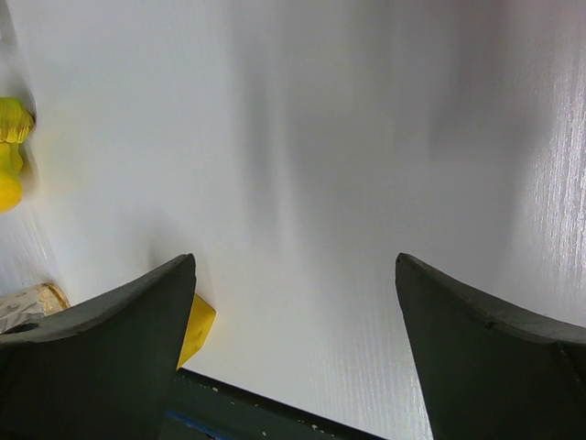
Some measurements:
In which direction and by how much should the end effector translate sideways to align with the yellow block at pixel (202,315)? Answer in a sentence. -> I need to move sideways to line up with the yellow block at pixel (202,315), and the move is 7.6 centimetres to the left.
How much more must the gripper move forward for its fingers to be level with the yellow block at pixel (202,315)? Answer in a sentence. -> The approach-axis offset between the TCP and the yellow block at pixel (202,315) is 4.4 centimetres.
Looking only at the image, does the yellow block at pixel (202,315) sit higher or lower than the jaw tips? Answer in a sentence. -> In the image, the yellow block at pixel (202,315) appears lower than the jaw tips.
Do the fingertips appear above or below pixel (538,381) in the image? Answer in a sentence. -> The fingertips appear above pixel (538,381) in the image.
